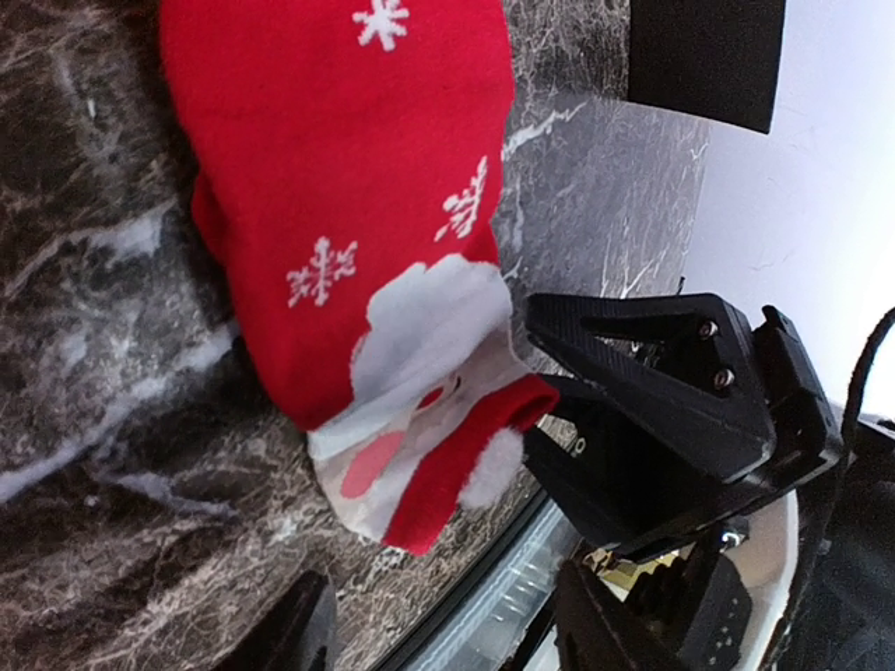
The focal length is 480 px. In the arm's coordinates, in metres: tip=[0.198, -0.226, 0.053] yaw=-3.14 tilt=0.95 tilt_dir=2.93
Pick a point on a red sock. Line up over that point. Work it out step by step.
Red sock: at (343, 122)
Spot straight below the gripper: (299, 490)
Offset right in the picture ~ 0.014 m
Offset up in the picture ~ 0.083 m
Picture right, in the arm's axes = (cos(yaw), sin(yaw)) = (cos(-3.14), sin(-3.14)) = (-1.000, -0.002)
Picture up, in the arm's axes = (-sin(yaw), cos(yaw)) = (0.002, -1.000)
Move = offset right * picture right + offset up * picture up = 0.014 * (-1.000, -0.002) + 0.083 * (0.002, -1.000) = (-0.014, -0.083) m
Target = tip + move = (0.198, -0.226) + (-0.014, -0.083) = (0.184, -0.309) m
Length of the move = sqrt((-0.014)**2 + (-0.083)**2) = 0.084 m
Lined up before the move (within 0.02 m)? 0.084 >= 0.02, so no
